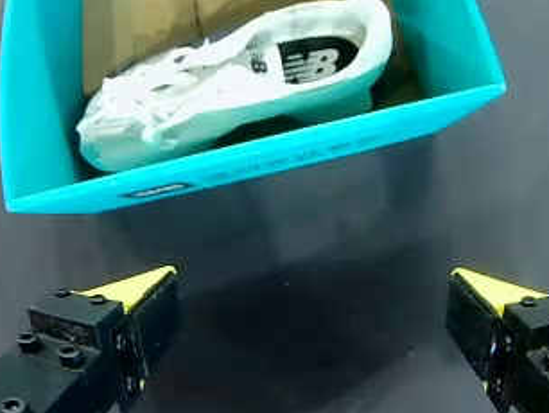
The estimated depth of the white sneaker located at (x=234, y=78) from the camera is 10.0 inches.
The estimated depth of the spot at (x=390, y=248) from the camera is 14.0 inches.
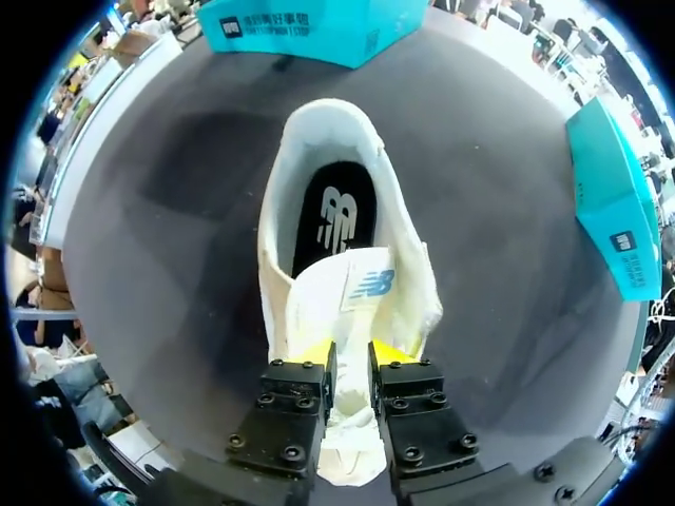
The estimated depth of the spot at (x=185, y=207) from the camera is 7.8 inches.
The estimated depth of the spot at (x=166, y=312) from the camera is 7.2 inches.
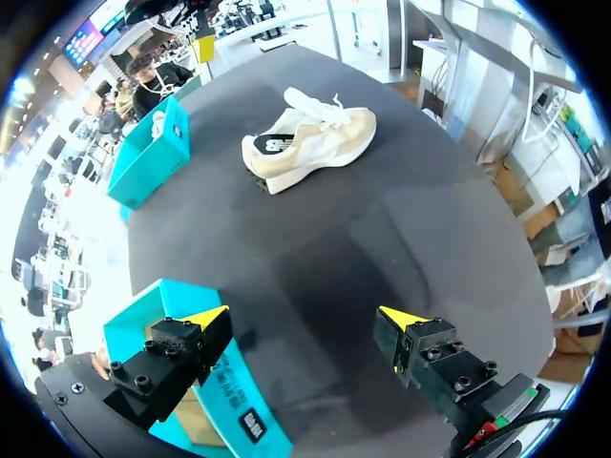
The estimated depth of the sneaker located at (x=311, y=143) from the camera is 13.0 inches.
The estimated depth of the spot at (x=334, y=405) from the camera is 9.7 inches.
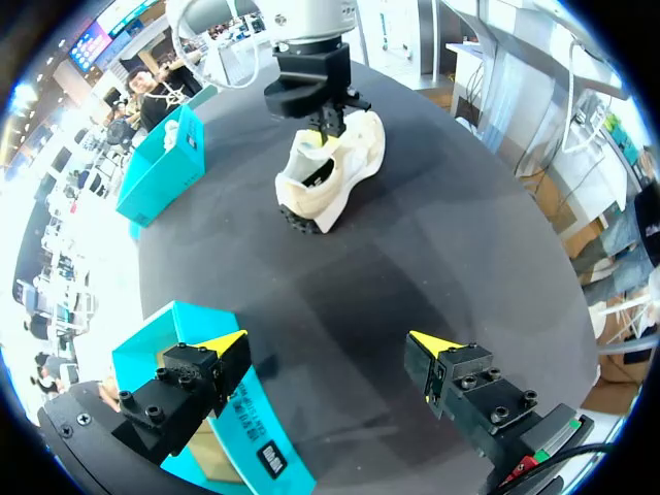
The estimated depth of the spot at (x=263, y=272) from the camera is 14.8 inches.
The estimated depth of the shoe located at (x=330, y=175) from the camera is 12.6 inches.
